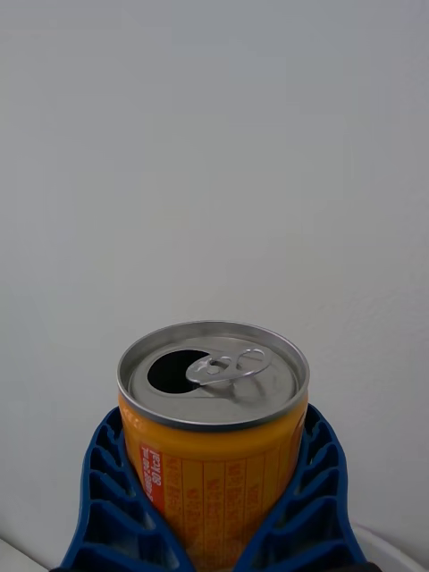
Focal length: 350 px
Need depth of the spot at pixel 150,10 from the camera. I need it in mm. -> roughly 198 millimeters
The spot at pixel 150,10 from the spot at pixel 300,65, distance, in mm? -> roughly 100 millimeters
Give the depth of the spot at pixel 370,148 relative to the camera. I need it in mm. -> roughly 157 millimeters
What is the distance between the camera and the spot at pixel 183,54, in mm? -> roughly 192 millimeters
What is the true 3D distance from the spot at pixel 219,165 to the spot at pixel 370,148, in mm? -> roughly 78 millimeters
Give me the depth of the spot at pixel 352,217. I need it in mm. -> roughly 168 millimeters
